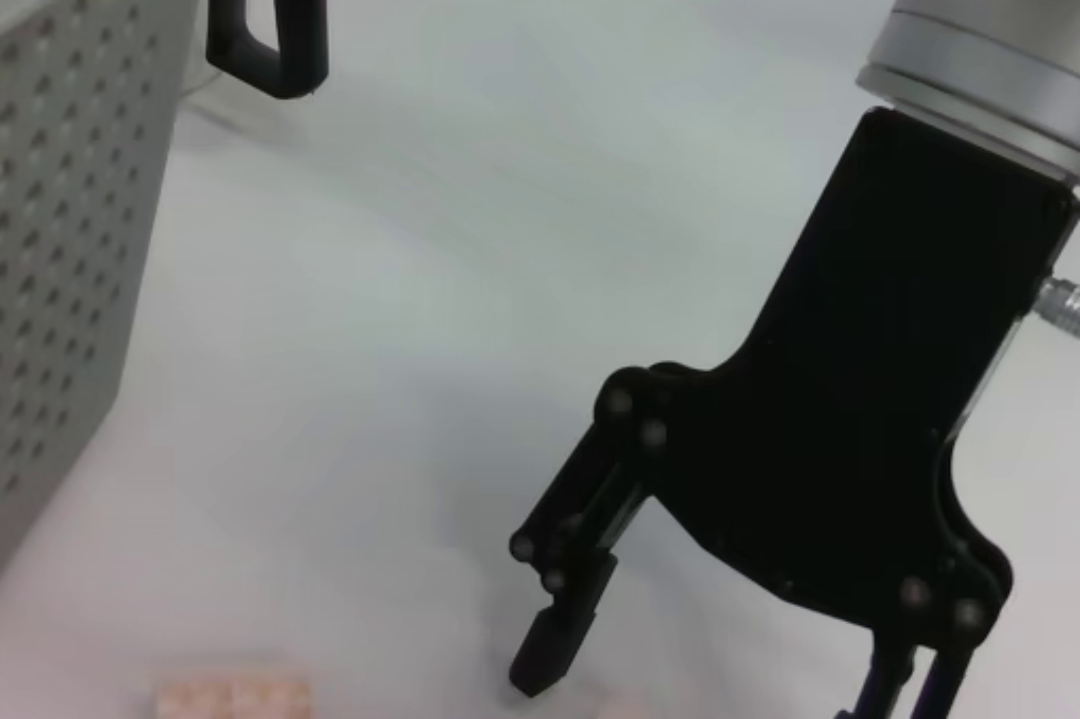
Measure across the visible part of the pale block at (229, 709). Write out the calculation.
Physical span ≈ 3.1 cm
Opposite edges: (153, 709), (312, 709)
Span in pixels = 312 − 153 = 159 px
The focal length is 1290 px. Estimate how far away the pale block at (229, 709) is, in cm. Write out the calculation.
Depth = focal length × physical span ÷ span in pixels = 1290 × 3.1 ÷ 159 = 25.2 cm
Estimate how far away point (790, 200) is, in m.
0.512
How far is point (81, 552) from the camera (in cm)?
29.5
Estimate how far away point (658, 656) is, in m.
0.318
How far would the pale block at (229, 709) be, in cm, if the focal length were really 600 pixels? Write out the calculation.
Depth = focal length × physical span ÷ span in pixels = 600 × 3.1 ÷ 159 = 11.7 cm
